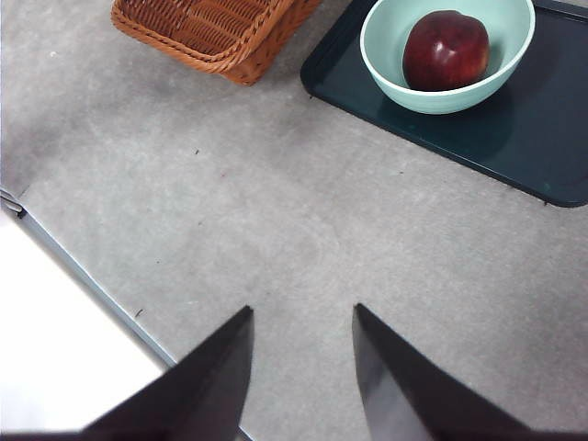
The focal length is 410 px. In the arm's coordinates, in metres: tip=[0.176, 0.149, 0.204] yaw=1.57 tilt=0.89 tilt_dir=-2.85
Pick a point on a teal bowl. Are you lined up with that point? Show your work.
Teal bowl: at (507, 18)
Where the gripper would land if lowered straight down: (391, 380)
Offset right in the picture ≈ 0.117 m
Offset up in the picture ≈ 0.249 m
Picture right, in the arm's axes = (cos(yaw), sin(yaw)) = (cos(1.57), sin(1.57)) = (0.001, 1.000)
Picture up, in the arm's axes = (-sin(yaw), cos(yaw)) = (-1.000, 0.001)
Move = offset right × picture right + offset up × picture up = 0.117 × (0.001, 1.000) + 0.249 × (-1.000, 0.001) = (-0.249, 0.117) m
Goal = tip + move = (0.176, 0.149) + (-0.249, 0.117) = (-0.073, 0.266) m
Distance to move = √((-0.249)² + 0.117²) = 0.275 m
Lined up (within 0.02 m)? 0.275 ≥ 0.02, so no
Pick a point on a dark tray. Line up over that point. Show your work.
Dark tray: at (521, 137)
Where the gripper would land if lowered straight down: (391, 380)
Offset right in the picture ≈ 0.113 m
Offset up in the picture ≈ 0.166 m
Picture right, in the arm's axes = (cos(yaw), sin(yaw)) = (cos(1.57), sin(1.57)) = (0.001, 1.000)
Picture up, in the arm's axes = (-sin(yaw), cos(yaw)) = (-1.000, 0.001)
Move = offset right × picture right + offset up × picture up = 0.113 × (0.001, 1.000) + 0.166 × (-1.000, 0.001) = (-0.166, 0.113) m
Goal = tip + move = (0.176, 0.149) + (-0.166, 0.113) = (0.010, 0.262) m
Distance to move = √((-0.166)² + 0.113²) = 0.201 m
Lined up before moving (within 0.02 m)? 0.201 ≥ 0.02, so no
